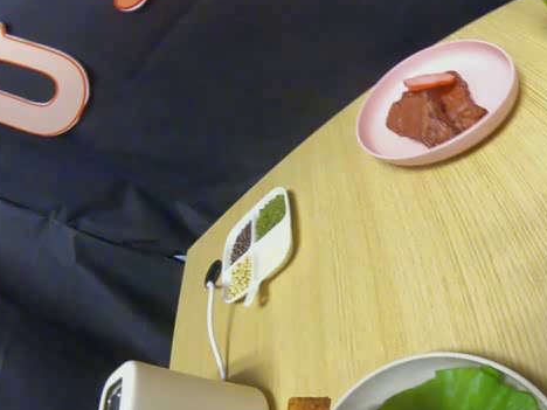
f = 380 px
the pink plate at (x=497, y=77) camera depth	13.1 inches
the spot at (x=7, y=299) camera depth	32.3 inches
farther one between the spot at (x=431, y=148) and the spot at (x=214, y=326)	the spot at (x=214, y=326)
